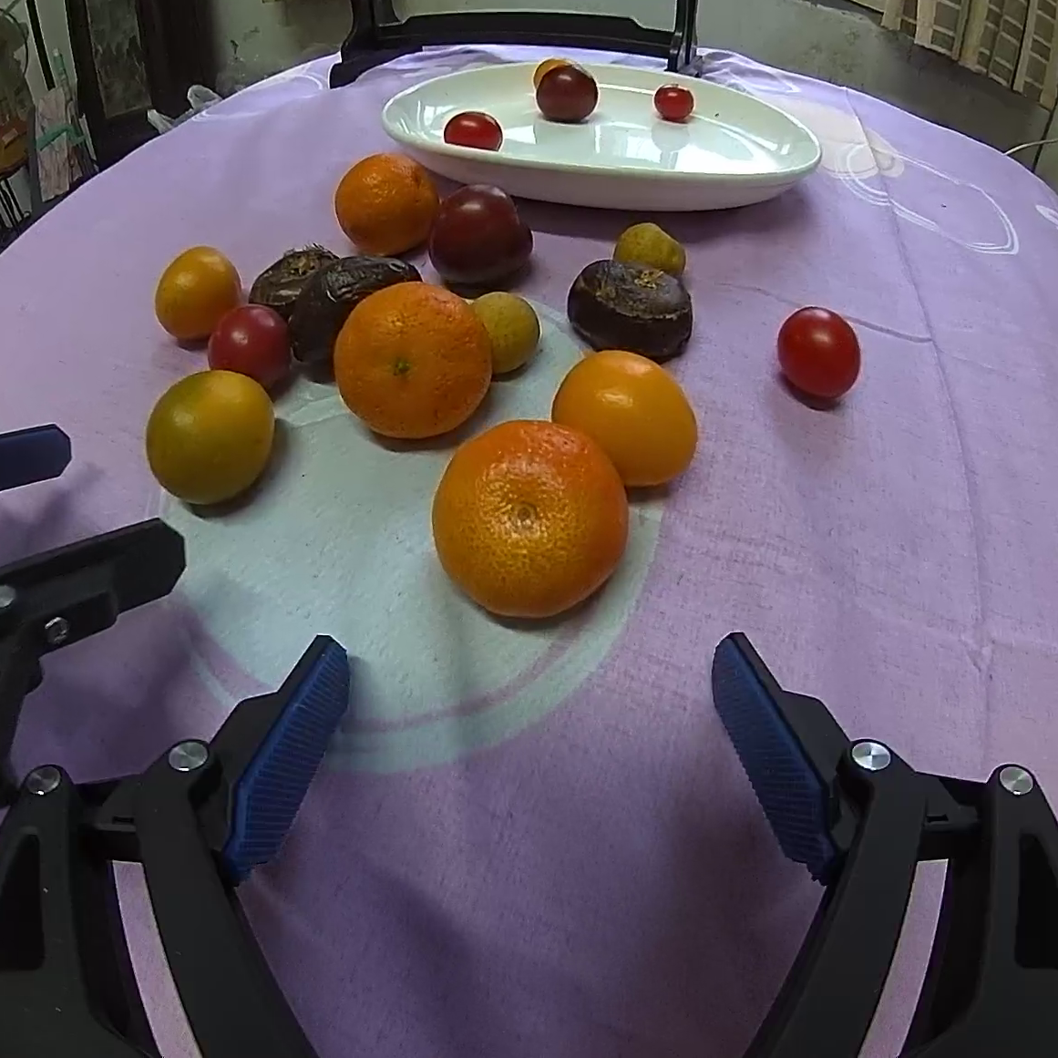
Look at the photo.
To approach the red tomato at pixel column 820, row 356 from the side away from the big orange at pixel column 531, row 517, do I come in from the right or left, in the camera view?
right
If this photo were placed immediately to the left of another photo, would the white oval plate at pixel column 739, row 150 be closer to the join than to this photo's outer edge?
yes
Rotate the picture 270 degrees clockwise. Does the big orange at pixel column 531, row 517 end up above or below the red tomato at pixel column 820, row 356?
below
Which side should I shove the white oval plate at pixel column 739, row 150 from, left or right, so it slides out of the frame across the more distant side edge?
right
